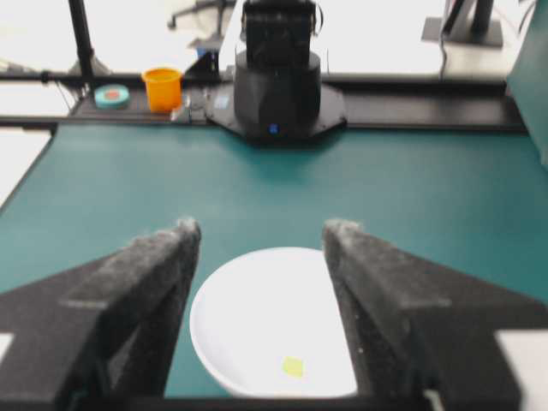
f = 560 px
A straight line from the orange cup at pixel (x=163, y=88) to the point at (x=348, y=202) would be 34.9 cm long.
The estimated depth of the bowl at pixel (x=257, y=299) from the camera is 48.4 cm.
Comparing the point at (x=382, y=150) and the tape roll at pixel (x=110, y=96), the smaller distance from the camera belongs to the point at (x=382, y=150).
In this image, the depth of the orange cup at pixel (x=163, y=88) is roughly 81.6 cm.
